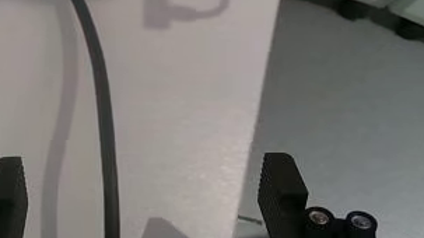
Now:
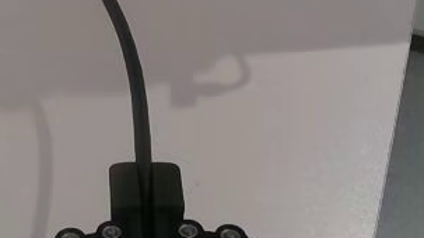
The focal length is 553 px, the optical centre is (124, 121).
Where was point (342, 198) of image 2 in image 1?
[217, 105]
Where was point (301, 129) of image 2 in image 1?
[176, 31]
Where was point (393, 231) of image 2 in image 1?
[251, 162]
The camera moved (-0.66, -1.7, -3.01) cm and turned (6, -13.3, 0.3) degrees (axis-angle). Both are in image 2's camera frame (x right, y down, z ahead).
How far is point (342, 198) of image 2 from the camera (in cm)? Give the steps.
Same point in image 1: (217, 105)
Lens distortion: small
With the camera's turn undone = (217, 105) rotated by (-6, 13.3, -0.3) degrees = (358, 163)
Shift in y = 163 − 198 = -35 px
Pixels from centre = 163 − 121 = 42 px
Depth = (focal length × move down − pixels from centre × move ahead) ÷ shift = (553 × (-1.7) − 42 × (-3.01)) ÷ (-35) = (-940.1 − (-126.42)) ÷ (-35) = -813.68 ÷ (-35) = 23.2 cm
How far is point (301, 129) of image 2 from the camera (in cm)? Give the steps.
Same point in image 1: (176, 31)
Lens distortion: small
With the camera's turn undone = (176, 31) rotated by (-6, 13.3, -0.3) degrees = (309, 86)
Shift in y = 86 − 129 = -43 px
Pixels from centre = 86 − 121 = -35 px
Depth = (focal length × move down − pixels from centre × move ahead) ÷ shift = (553 × (-1.7) − (-35) × (-3.01)) ÷ (-43) = (-940.1 − 105.35) ÷ (-43) = -1045.45 ÷ (-43) = 24.3 cm
